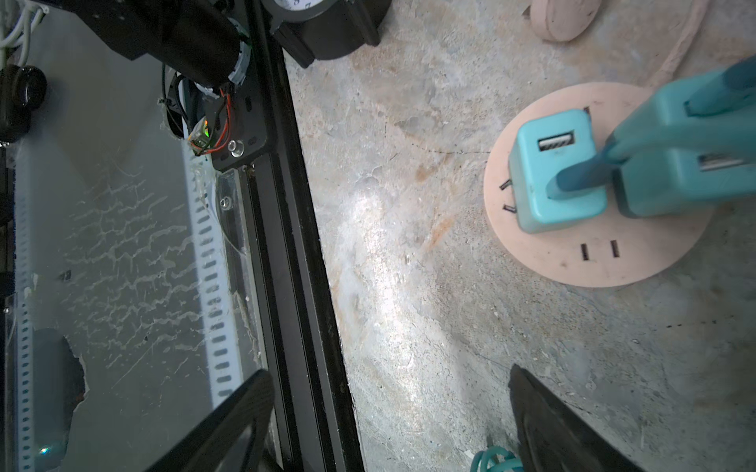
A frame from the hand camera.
The distance separating the teal plug seen at (555, 144) from the fingertips is 4 inches.
